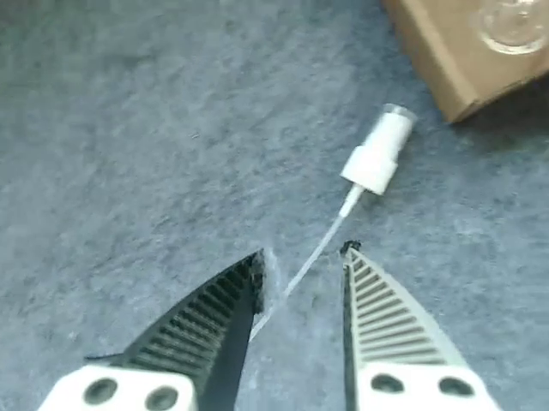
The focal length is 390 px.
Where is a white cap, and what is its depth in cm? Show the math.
Pixel: (371, 167)
Opposite edges: (360, 187), (403, 107)
Size in pixels = √((403 − 360)² + (187 − 107)²) = 91 px
Physical size ≈ 4.4 cm
Depth = focal length × physical size / size in pixels = 390 × 4.4 / 91 = 18.9 cm
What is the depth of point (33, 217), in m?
0.266
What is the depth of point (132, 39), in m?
0.238
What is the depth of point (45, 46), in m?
0.256
